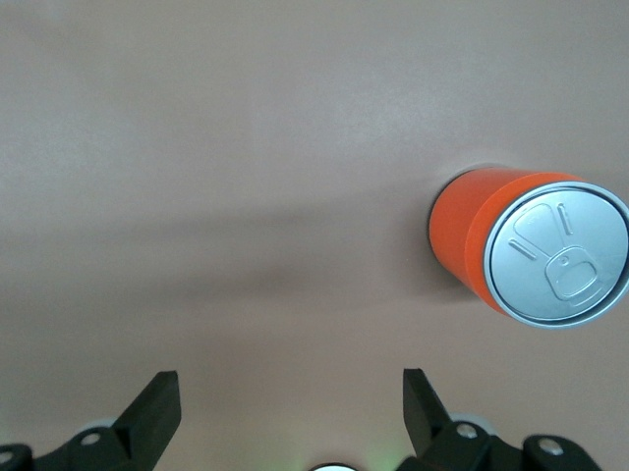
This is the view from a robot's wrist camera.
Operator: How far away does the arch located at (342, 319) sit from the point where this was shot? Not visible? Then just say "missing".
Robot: missing
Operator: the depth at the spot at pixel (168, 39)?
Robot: 56.2 cm
